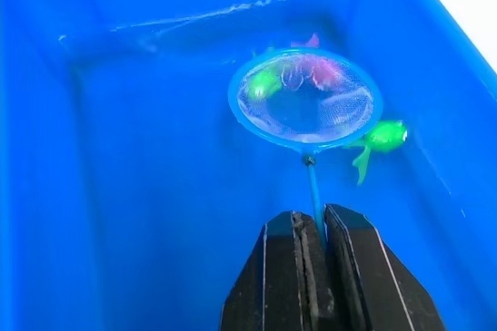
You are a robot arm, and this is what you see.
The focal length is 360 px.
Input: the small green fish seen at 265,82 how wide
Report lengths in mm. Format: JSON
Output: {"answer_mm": 12}
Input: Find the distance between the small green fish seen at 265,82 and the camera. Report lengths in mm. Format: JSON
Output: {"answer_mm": 172}
